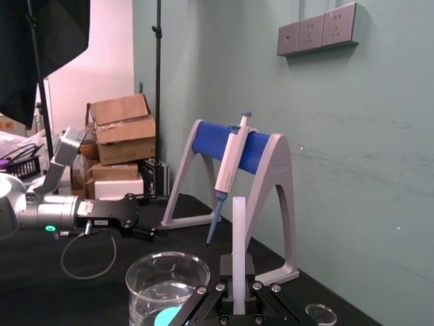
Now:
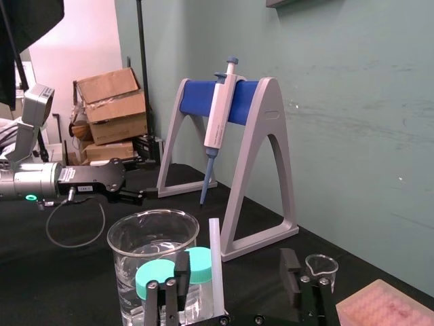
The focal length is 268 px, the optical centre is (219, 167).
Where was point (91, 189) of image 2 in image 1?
[106, 223]
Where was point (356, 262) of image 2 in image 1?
[354, 312]
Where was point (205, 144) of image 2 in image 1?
[216, 187]
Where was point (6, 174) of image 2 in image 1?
[31, 206]
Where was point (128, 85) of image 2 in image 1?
[139, 110]
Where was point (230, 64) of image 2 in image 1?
[244, 117]
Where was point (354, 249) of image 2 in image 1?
[352, 293]
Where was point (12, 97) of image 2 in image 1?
[31, 118]
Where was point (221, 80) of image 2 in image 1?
[235, 131]
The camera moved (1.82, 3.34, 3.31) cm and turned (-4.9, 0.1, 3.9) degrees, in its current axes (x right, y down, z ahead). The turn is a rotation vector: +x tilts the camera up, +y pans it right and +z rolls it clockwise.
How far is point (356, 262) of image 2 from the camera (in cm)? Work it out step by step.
Same point in image 1: (354, 312)
Lens distortion: small
Corrected for the turn = (354, 312) rotated by (4.9, -0.1, -3.9) degrees = (357, 275)
Disparity in y = 275 - 262 = 13 px
Pixels from centre = 275 - 167 = 108 px
Depth = (focal length * move down - pixels from centre * move ahead) / disparity = (268 * 3.34 - 108 * 3.31) / 13 = (895.12 - 357.48) / 13 = 537.64 / 13 = 41.4 cm
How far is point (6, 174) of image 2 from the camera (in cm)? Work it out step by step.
Same point in image 1: (31, 206)
Lens distortion: small
Corrected for the turn = (31, 206) rotated by (4.9, -0.1, -3.9) degrees = (35, 195)
Disparity in x = 35 - 6 = 29 px
Pixels from centre = 35 - 219 = -184 px
Depth = (focal length * move right - pixels from centre * move ahead) / disparity = (268 * 1.82 - (-184) * 3.31) / 29 = (487.76 - (-609.04)) / 29 = 1096.8 / 29 = 37.8 cm
